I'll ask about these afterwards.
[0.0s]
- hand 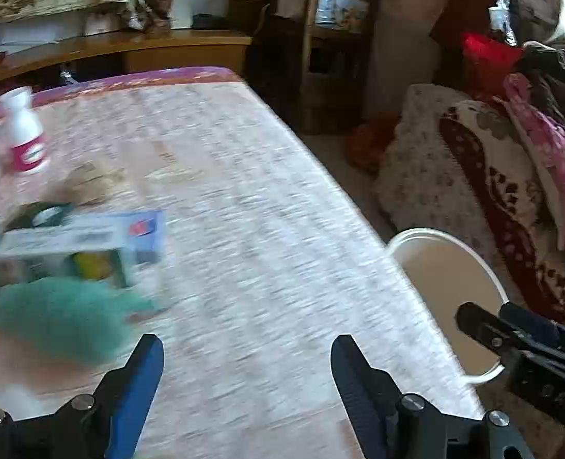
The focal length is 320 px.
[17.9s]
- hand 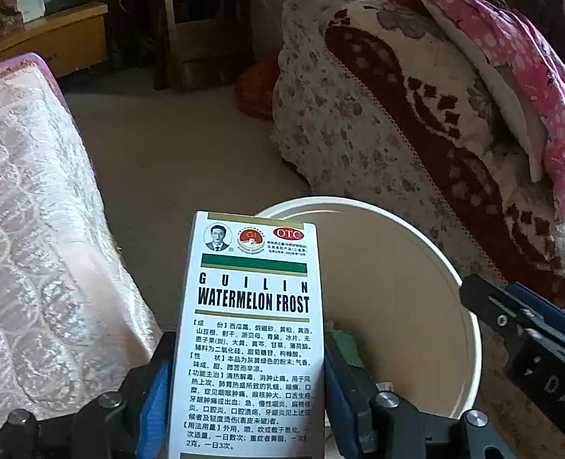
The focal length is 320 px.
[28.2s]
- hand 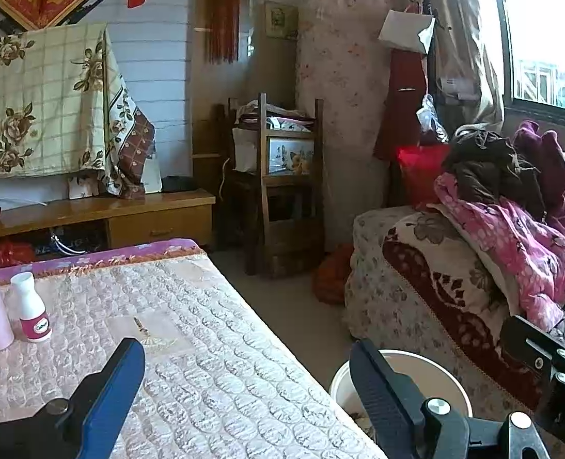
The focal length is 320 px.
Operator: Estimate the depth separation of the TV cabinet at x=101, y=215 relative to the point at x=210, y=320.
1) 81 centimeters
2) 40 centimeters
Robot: 1
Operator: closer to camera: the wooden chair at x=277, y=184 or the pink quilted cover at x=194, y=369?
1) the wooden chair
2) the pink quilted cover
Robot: 2
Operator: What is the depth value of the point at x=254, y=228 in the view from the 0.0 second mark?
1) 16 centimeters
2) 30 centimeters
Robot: 2
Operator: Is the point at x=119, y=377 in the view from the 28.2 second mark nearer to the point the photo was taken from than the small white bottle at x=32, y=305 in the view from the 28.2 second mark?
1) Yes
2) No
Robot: 1
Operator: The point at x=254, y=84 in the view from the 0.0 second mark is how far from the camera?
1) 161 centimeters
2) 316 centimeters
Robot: 1
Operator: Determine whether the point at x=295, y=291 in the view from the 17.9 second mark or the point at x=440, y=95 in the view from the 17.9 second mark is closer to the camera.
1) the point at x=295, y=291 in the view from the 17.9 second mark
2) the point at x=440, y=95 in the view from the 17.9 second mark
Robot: 1
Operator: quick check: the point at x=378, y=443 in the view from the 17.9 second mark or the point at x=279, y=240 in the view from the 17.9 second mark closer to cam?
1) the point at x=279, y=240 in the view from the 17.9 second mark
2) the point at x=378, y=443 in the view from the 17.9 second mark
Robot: 2
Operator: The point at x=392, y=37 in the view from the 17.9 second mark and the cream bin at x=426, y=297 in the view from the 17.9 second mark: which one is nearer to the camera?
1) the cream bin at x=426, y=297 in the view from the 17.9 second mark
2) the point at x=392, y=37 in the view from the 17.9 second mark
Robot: 1
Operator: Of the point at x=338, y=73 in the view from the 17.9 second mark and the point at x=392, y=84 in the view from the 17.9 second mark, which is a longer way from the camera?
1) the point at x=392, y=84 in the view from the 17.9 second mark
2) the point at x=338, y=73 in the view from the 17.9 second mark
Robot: 2
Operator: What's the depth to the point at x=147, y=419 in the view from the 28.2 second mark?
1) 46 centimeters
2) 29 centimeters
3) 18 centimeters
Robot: 2
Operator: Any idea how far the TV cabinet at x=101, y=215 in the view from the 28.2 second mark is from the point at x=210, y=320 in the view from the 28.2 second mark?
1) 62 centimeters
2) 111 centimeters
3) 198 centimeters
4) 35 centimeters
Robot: 2
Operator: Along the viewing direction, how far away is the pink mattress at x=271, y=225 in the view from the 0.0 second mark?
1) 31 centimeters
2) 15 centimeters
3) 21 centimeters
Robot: 1
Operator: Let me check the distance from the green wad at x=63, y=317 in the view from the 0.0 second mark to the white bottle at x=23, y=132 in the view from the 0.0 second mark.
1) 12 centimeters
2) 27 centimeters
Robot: 2
